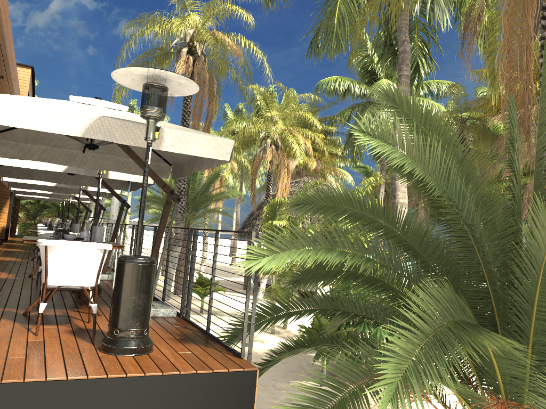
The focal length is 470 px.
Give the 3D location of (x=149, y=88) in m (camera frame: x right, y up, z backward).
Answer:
(-1.00, 0.86, -3.82)

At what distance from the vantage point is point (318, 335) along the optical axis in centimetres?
495

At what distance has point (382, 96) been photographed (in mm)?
4664

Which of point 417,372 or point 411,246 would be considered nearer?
point 417,372

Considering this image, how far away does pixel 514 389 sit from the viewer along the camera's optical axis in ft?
11.8

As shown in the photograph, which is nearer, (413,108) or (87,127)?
(87,127)

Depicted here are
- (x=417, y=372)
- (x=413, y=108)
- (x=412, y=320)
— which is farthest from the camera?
(x=413, y=108)

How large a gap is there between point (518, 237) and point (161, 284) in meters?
21.6

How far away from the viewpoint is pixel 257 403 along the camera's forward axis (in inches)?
313

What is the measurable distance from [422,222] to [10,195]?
1842cm

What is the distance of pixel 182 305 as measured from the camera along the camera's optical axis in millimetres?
5259

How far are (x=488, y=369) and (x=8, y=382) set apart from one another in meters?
3.41

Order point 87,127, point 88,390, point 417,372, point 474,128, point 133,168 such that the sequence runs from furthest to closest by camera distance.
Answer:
point 474,128 > point 133,168 > point 87,127 > point 88,390 > point 417,372

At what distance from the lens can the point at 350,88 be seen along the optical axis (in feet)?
96.7

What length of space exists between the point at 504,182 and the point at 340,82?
11379mm

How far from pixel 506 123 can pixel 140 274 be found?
14.0 ft

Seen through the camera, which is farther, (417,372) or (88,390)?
(88,390)

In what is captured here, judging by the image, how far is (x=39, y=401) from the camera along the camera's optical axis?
2821mm

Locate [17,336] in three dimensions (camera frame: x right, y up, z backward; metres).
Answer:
(-2.04, -1.13, -3.78)

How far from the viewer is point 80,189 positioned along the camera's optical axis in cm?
978

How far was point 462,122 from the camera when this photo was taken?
1972 centimetres

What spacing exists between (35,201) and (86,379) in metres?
31.2

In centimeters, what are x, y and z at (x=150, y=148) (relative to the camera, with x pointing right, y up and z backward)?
(-98, 38, -379)
